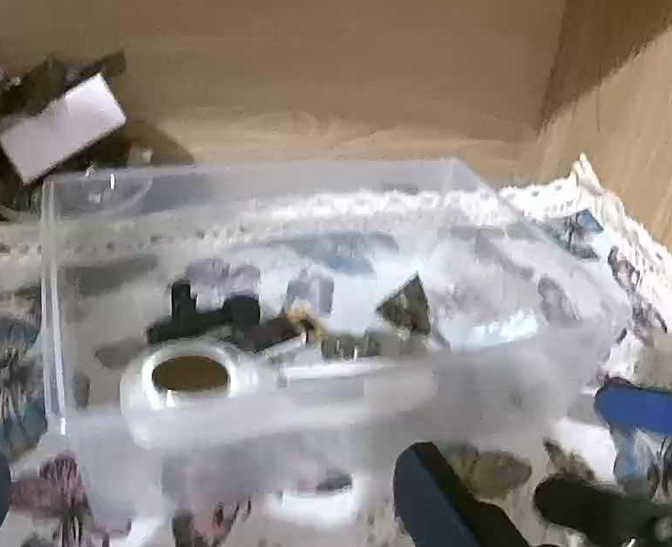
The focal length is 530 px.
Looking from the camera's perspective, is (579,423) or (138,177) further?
(579,423)

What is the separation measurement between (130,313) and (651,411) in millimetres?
262

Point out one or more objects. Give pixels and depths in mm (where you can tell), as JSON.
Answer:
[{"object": "round metal disc", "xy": [195, 371], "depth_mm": 203}, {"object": "clear plastic box", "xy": [64, 299]}, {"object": "black-and-gold lighter", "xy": [282, 332], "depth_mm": 262}]

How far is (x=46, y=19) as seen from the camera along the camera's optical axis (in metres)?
0.286

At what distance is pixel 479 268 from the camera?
1.118 feet

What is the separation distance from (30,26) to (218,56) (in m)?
0.136

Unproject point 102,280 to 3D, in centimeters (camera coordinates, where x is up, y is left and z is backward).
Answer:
(-0.3, 13.3, -28.7)

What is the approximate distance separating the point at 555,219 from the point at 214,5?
345 mm

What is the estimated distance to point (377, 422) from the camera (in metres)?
0.198

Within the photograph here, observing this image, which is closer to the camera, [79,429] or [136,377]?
[79,429]

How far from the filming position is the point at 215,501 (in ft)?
0.629

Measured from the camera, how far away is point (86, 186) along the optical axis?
24.8 cm

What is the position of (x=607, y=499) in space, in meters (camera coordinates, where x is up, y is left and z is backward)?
(-0.064, -0.086, -0.137)

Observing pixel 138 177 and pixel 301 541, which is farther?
pixel 138 177

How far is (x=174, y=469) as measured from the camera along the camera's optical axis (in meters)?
0.165

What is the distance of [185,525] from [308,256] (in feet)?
0.663

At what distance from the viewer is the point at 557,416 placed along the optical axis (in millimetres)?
278

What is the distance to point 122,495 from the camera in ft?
0.536
